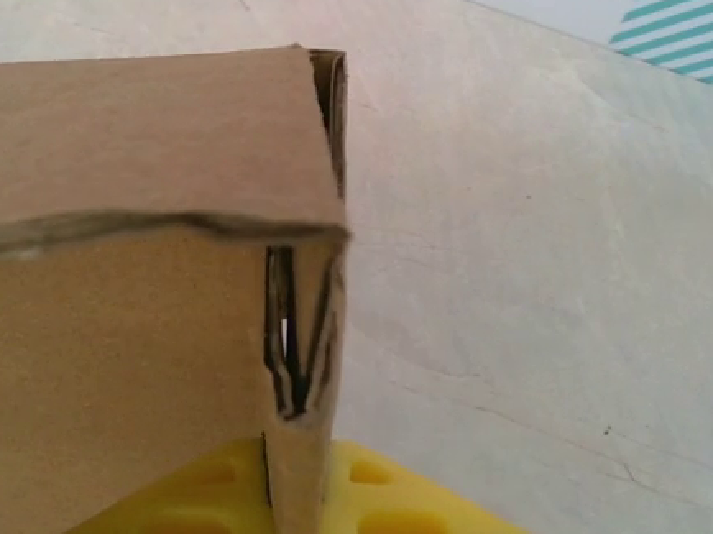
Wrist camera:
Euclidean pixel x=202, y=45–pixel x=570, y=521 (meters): 0.240
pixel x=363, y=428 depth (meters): 0.214
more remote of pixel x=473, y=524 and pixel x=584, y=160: pixel x=584, y=160
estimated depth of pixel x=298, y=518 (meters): 0.068
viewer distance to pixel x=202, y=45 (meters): 0.290
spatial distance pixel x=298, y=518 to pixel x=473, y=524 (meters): 0.018
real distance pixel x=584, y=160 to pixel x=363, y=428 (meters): 0.149
